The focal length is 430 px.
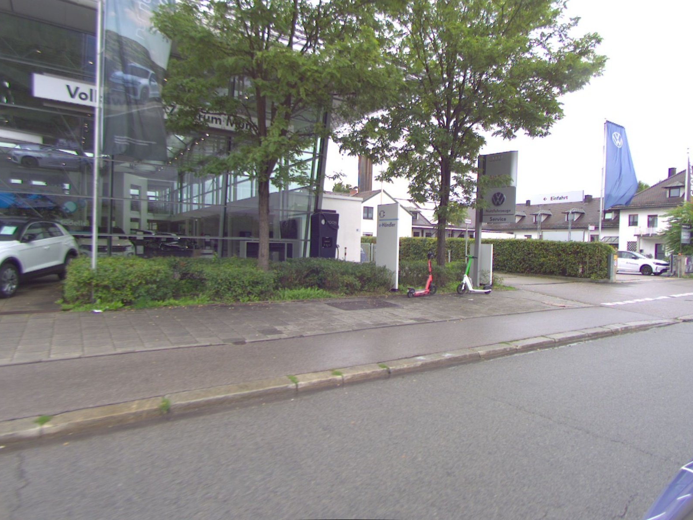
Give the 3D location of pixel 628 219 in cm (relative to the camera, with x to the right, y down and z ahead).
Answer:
(3397, -466, 5153)

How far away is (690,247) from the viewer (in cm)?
2554

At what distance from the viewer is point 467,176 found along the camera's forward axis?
43.4ft

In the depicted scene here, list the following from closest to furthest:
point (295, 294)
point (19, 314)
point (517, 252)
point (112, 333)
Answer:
point (112, 333) < point (19, 314) < point (295, 294) < point (517, 252)

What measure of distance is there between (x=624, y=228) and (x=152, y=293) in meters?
57.3

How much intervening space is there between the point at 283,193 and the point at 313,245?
173 inches

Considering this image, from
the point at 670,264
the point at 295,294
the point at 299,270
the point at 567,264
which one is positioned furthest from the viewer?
the point at 670,264

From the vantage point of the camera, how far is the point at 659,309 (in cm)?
1205

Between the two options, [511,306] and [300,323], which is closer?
[300,323]

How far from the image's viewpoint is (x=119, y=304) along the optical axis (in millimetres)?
8288

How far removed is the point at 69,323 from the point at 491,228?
228ft

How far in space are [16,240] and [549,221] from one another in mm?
64853

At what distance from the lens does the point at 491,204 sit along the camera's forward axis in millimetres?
14950

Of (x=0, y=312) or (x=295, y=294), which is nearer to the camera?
(x=0, y=312)

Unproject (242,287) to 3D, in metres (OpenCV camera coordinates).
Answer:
(-2.35, 0.60, 9.77)

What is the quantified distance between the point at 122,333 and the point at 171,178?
1448 inches

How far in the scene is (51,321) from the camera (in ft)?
23.0

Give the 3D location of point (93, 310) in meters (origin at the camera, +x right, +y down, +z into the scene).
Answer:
(-4.62, 0.89, 7.90)

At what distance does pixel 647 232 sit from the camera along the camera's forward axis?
4972cm

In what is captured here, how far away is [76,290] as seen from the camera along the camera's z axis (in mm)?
8100

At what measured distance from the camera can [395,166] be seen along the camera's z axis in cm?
1681

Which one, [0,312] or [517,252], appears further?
[517,252]

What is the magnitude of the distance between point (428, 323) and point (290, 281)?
4.66 m
